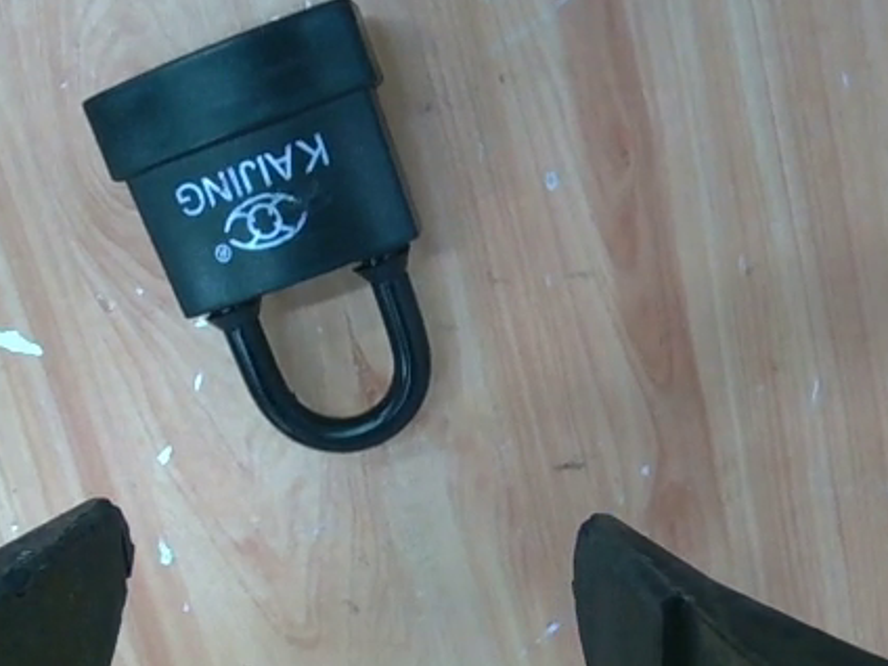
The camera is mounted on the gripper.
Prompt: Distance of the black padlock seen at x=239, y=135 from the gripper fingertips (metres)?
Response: 0.078 metres

